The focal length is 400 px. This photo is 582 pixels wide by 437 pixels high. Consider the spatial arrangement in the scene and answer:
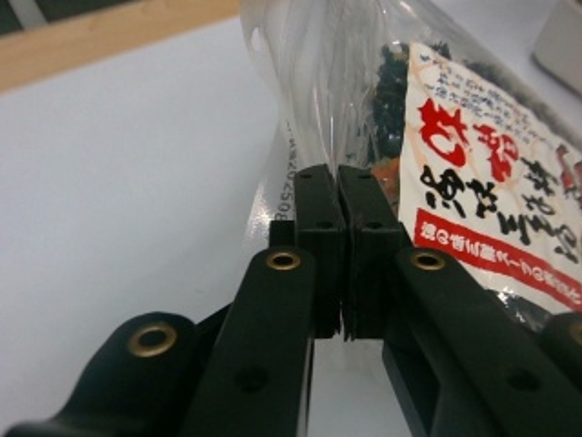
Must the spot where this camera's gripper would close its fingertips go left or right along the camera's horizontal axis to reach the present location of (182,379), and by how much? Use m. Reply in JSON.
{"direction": "left", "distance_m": 0.024}

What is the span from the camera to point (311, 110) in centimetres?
13.9

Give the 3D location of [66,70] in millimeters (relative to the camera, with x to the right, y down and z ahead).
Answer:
(-127, -84, 227)

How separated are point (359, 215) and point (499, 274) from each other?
0.049 metres

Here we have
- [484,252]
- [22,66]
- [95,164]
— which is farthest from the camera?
[22,66]

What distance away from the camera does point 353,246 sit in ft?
0.281

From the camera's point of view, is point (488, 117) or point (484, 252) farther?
point (488, 117)

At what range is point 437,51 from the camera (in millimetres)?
161

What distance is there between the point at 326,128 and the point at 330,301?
6.9 cm

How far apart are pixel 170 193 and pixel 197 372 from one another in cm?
14.7

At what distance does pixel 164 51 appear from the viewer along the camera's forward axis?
0.804ft

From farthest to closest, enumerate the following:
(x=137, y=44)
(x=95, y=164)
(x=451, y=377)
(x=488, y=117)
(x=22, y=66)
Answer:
(x=137, y=44) → (x=22, y=66) → (x=95, y=164) → (x=488, y=117) → (x=451, y=377)

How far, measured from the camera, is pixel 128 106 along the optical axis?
22.0 cm

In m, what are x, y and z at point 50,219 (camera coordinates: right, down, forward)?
(-0.109, 0.000, 0.181)

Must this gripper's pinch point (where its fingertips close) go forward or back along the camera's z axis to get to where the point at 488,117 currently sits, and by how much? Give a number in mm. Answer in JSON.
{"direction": "forward", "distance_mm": 47}

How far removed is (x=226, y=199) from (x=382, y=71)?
95 millimetres

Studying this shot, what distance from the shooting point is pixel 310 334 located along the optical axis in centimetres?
6.3

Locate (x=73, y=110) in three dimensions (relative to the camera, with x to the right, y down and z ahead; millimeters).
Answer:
(-116, -58, 214)

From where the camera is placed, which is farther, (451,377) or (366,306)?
(366,306)

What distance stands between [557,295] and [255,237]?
0.121 metres

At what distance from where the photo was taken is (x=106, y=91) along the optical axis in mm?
223

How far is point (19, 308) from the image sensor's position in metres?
0.161

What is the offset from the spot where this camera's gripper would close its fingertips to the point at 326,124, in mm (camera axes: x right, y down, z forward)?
(4, -28, 28)

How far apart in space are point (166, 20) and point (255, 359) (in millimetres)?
265

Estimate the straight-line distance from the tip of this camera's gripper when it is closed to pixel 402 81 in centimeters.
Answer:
6.3

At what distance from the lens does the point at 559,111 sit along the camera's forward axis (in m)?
0.268

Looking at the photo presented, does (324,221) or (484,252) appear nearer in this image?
(324,221)
